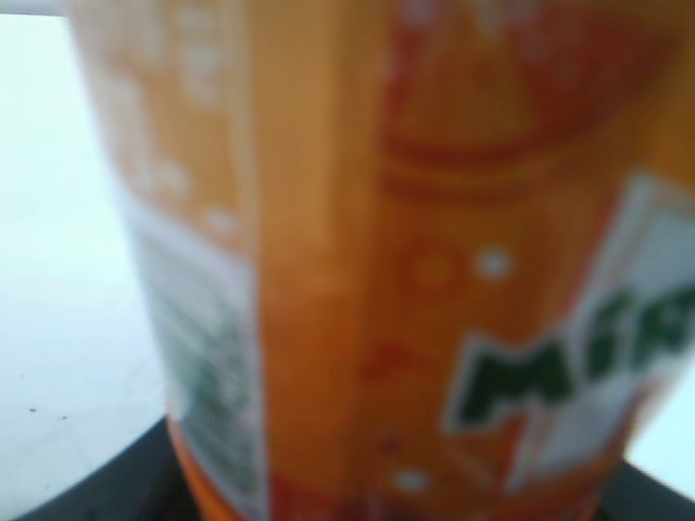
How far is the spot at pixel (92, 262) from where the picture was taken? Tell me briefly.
23.4 centimeters from the camera.

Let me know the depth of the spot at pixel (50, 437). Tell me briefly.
It's about 16.8 centimeters away.

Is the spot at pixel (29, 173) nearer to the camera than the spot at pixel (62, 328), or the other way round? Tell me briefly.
The closer one is the spot at pixel (62, 328).

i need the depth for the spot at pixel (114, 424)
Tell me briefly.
Close to 17.2 centimeters.

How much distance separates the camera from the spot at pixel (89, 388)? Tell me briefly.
Maybe 18.3 centimeters.

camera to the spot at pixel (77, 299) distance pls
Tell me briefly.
21.6 centimeters.

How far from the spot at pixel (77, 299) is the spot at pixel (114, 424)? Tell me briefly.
Just about 6.6 centimeters.

